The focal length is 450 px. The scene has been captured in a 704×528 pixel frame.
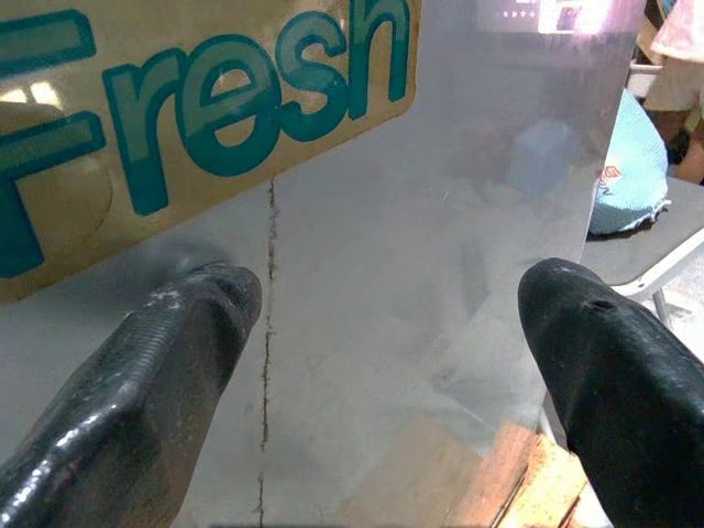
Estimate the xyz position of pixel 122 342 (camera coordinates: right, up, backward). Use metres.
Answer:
(-0.035, -0.011, -0.066)

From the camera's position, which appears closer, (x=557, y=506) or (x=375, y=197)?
(x=375, y=197)

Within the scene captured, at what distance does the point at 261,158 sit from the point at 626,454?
0.083 m

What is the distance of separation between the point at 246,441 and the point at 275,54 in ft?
0.352

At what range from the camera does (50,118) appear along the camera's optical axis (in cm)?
6.4

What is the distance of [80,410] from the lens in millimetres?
56

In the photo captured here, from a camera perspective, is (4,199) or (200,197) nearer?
(4,199)

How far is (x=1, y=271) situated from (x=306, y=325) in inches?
3.21

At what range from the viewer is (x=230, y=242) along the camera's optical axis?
0.099m

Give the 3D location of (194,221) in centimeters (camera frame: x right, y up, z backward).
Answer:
(-3.2, 0.9, -8.8)

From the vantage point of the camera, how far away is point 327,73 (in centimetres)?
9.8

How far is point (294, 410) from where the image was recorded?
0.147 meters

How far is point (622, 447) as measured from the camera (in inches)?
2.62

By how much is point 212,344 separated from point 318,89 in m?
0.059

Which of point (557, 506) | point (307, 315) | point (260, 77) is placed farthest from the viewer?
point (557, 506)

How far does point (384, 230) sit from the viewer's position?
14.8 centimetres

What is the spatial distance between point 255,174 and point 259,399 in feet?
0.228

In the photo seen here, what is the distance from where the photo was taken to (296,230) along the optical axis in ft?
0.379

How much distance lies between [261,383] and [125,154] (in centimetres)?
7.8

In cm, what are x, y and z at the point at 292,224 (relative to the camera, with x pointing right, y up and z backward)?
(-1.6, 1.1, -11.3)

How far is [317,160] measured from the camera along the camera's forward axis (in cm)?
10.8

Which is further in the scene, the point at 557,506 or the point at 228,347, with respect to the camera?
the point at 557,506

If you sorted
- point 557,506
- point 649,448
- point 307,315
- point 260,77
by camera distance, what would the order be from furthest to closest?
point 557,506, point 307,315, point 260,77, point 649,448
